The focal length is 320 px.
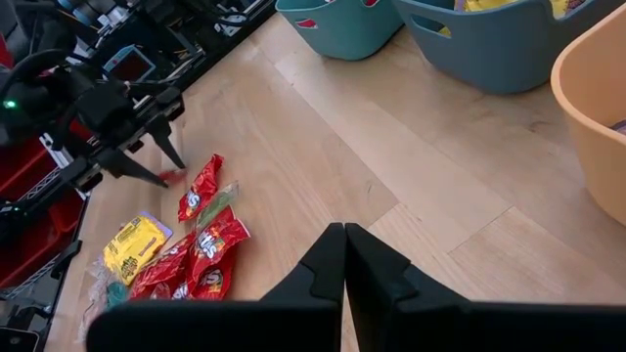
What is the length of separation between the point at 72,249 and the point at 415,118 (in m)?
0.529

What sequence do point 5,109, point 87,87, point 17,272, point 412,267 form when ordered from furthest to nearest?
1. point 17,272
2. point 87,87
3. point 5,109
4. point 412,267

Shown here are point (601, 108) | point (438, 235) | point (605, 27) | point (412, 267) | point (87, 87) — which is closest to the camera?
point (412, 267)

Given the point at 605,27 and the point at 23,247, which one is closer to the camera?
the point at 605,27

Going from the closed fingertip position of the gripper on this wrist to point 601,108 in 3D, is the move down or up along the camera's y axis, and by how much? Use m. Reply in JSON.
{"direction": "up", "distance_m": 0.053}

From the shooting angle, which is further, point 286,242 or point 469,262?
point 286,242

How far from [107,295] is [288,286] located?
367 millimetres

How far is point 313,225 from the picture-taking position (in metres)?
0.259

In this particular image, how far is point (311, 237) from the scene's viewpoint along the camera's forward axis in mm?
253

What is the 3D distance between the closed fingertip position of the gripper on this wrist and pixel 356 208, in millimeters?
138

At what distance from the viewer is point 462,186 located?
0.688 ft

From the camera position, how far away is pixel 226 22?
0.648 meters

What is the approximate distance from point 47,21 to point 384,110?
423 millimetres

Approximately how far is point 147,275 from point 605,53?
36.6 centimetres

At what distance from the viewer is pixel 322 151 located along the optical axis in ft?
1.013

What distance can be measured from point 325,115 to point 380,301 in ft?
0.958

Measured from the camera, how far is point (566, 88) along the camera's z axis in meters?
0.130

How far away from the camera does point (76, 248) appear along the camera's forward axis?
47.9 centimetres

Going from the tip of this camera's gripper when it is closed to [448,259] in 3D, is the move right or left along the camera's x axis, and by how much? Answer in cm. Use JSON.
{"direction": "right", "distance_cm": 6.9}

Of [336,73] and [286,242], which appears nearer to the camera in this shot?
[286,242]

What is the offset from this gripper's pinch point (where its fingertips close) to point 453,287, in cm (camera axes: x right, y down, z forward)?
(6.7, 4.3, 6.7)

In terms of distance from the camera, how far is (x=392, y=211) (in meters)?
0.227

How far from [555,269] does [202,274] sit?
24.8cm

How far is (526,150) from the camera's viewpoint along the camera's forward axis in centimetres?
20.0

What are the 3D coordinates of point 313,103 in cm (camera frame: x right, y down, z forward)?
(-0.2, -8.9, 37.0)

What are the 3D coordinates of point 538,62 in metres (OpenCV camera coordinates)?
(0.142, -0.074, 0.199)

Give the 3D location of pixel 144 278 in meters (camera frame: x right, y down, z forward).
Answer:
(-0.167, 0.097, 0.306)
